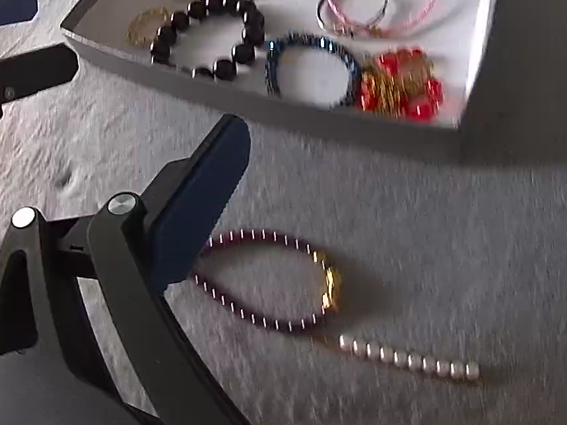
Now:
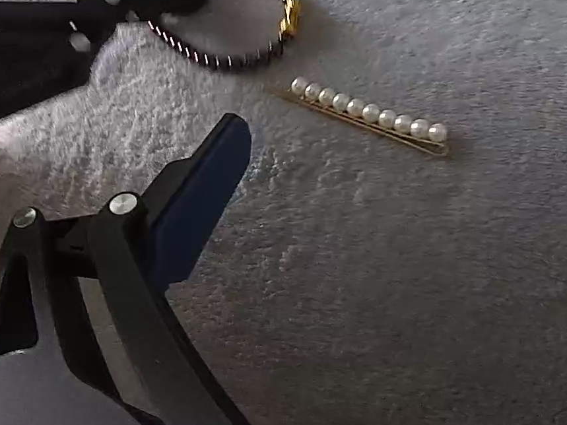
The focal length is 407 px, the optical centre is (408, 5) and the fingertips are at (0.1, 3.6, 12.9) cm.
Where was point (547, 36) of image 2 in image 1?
[558, 266]
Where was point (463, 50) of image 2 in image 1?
[485, 292]
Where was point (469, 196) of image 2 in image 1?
[502, 410]
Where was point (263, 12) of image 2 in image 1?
[295, 273]
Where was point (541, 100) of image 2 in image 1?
[555, 326]
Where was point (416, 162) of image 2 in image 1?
[456, 392]
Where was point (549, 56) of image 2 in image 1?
[560, 286]
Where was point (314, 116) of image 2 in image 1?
[365, 365]
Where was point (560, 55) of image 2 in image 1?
out of view
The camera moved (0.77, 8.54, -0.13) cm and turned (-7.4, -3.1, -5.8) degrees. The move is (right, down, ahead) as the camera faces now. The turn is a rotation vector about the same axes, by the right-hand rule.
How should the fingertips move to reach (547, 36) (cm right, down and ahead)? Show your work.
In image 1: (558, 266)
Lens distortion: too large to triangulate
Depth by eye: about 14.7 cm
Right of the camera: about 5.2 cm
Down from the camera: about 1.2 cm
From the fingertips = (right, down, depth) - fingertips = (5.2, 1.2, 14.7) - (0.1, 3.6, 12.9) = (5.1, -2.4, 1.8) cm
Between the fingers? no
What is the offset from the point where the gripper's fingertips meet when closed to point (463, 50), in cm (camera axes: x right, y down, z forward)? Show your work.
In image 1: (485, 292)
Lens distortion: too large to triangulate
Depth by eye: about 14.6 cm
Right of the camera = (x - centre x) * depth / focal length = (463 - 408) * 14.6 / 407 = 2.0 cm
Down from the camera = (y - centre y) * depth / focal length = (50 - 5) * 14.6 / 407 = 1.6 cm
From the fingertips = (right, down, depth) - fingertips = (2.0, 1.6, 14.6) - (0.1, 3.6, 12.9) = (1.9, -2.0, 1.7) cm
Between the fingers? no
